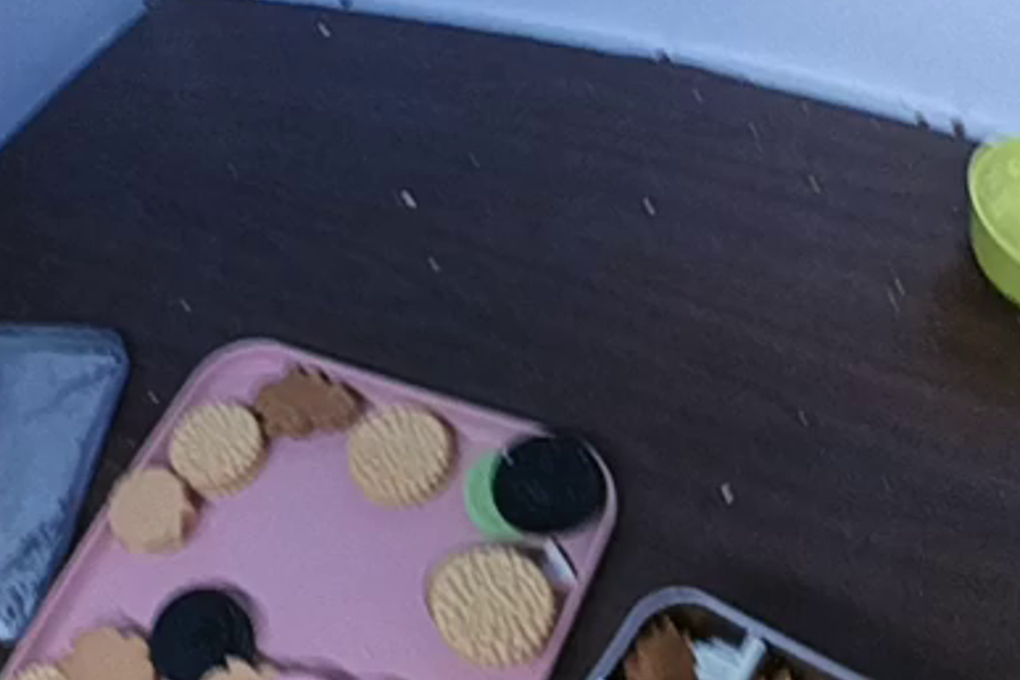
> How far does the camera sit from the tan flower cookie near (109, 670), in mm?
Approximately 331 millimeters
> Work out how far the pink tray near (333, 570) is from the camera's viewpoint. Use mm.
Approximately 370 millimeters
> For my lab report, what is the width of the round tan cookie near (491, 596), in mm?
Approximately 47 millimeters
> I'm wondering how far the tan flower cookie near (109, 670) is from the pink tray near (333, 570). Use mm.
Approximately 109 millimeters
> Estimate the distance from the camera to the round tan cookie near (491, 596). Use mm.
Approximately 339 millimeters
